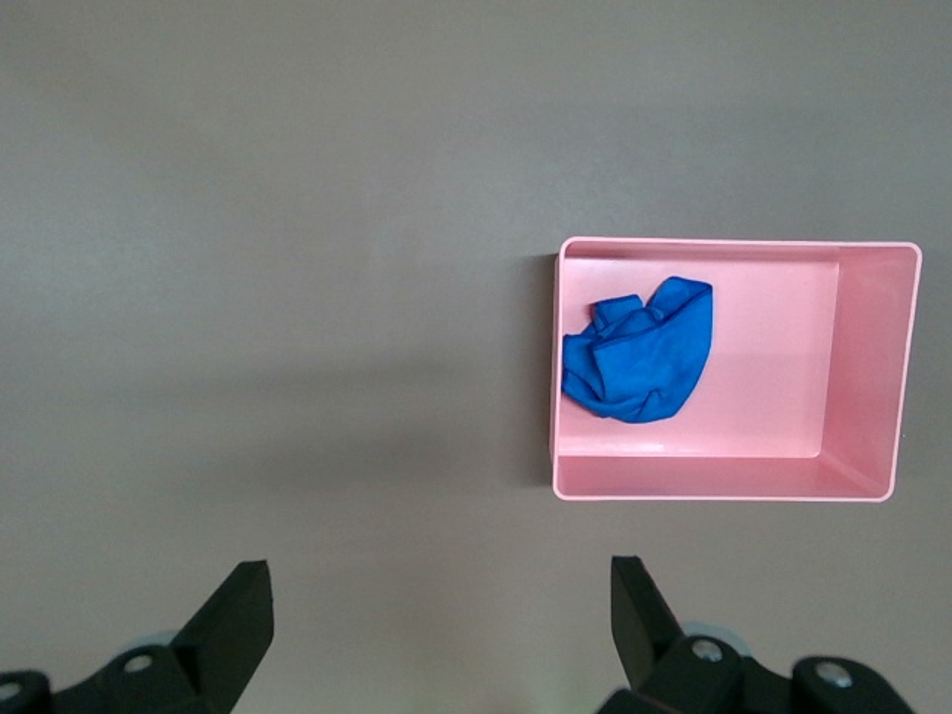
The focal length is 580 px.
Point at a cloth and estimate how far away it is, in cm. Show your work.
Position in the image: (641, 348)
Edge pixels: (562, 347), (708, 352)
Span in pixels = sqrt((708 - 562)**2 + (352 - 347)**2) = 146 px
True span ~ 15.0 cm
Depth = focal length * true span / span in pixels = 580 * 15.0 / 146 = 59.6 cm
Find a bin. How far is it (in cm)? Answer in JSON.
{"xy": [870, 374], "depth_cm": 56.0}
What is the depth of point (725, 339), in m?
0.614
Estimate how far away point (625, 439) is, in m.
0.631
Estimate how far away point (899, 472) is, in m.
0.636
